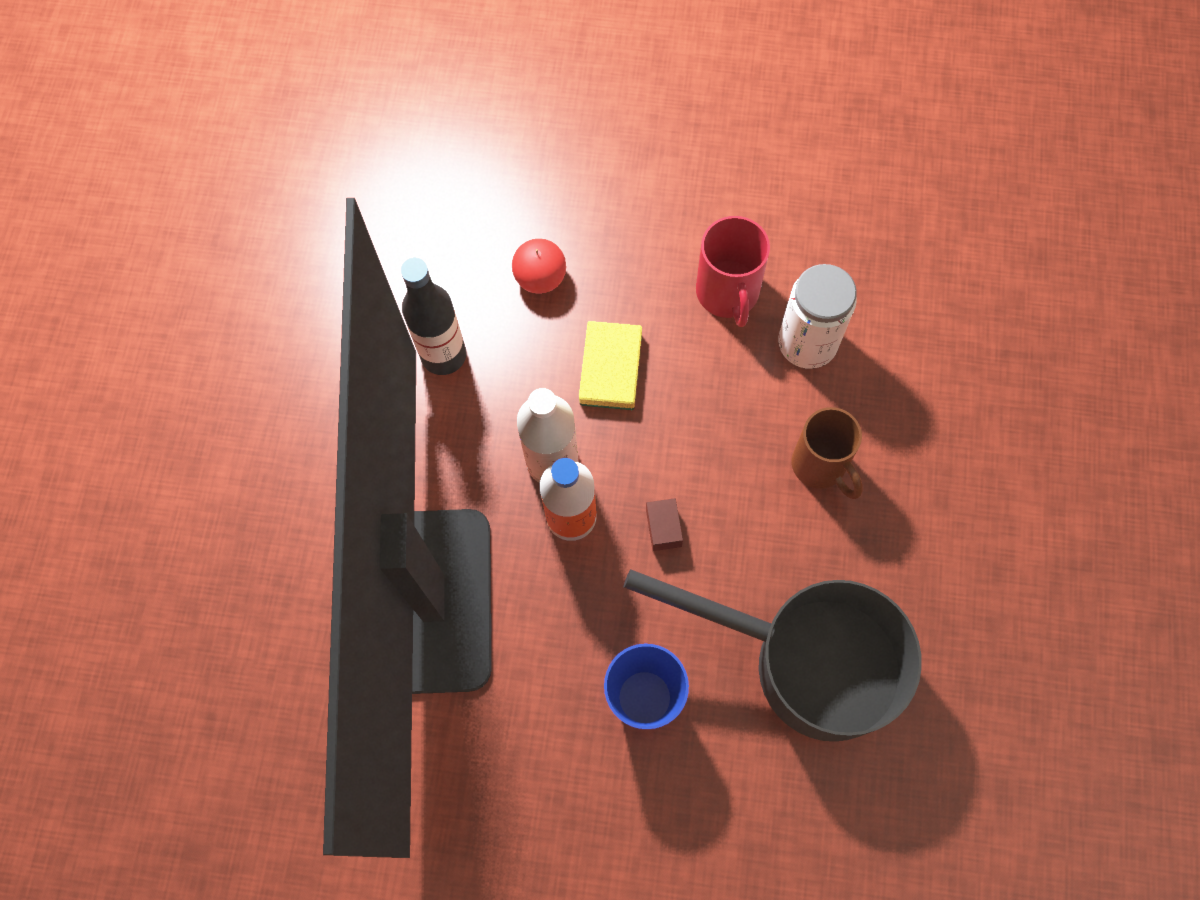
The mug seen at x=736, y=256 sits 1.56 meters from the camera.
The camera is separated from the bottle seen at x=546, y=431 by 1.33 meters.
Going straight from the mug seen at x=736, y=256 to the block seen at x=664, y=524 covers 0.38 meters.
Seen from the camera, the spot at pixel x=820, y=583 lies at a depth of 1.34 meters.
The block seen at x=664, y=524 has a depth from the camera of 1.43 meters.
